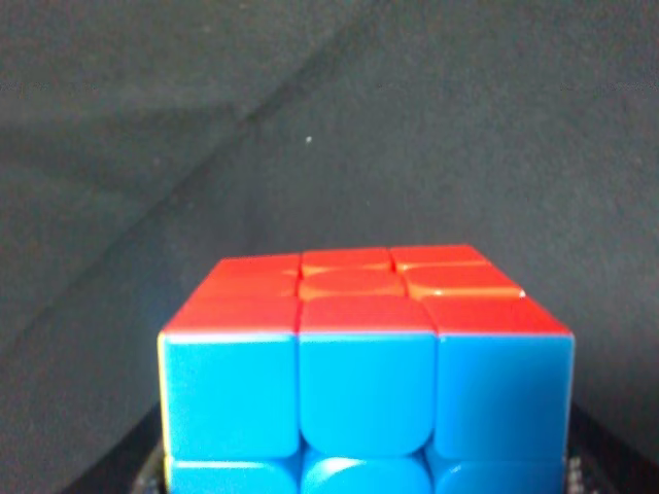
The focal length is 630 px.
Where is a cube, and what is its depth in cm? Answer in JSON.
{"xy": [367, 347], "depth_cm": 8.4}
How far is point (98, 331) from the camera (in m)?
0.171
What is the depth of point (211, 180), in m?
0.159
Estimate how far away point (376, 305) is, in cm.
9.4
